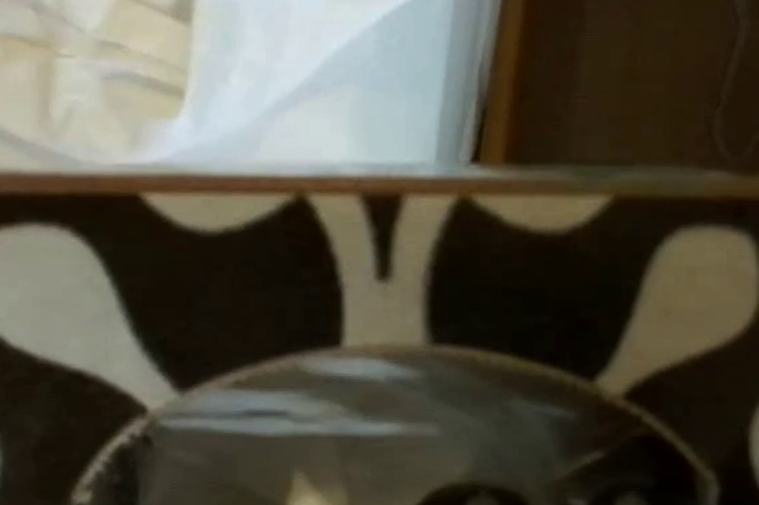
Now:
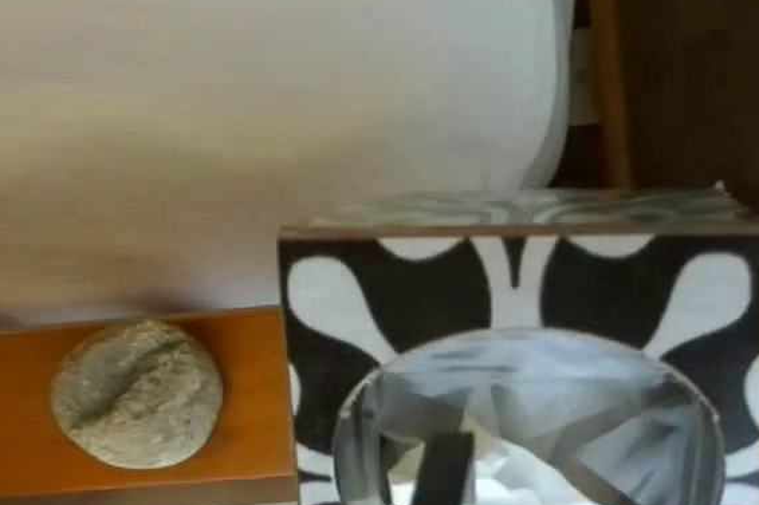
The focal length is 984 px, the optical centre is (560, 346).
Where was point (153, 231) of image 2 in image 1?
hidden
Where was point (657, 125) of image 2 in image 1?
hidden
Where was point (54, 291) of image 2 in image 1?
out of view
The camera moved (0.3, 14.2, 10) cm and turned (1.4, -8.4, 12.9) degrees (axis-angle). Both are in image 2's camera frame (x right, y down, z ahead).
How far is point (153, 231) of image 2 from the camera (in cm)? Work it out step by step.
Same point in image 1: hidden, so can't triangulate
Depth ≈ 47.4 cm
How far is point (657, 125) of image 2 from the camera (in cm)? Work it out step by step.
Same point in image 1: hidden, so can't triangulate
Depth ≈ 122.9 cm
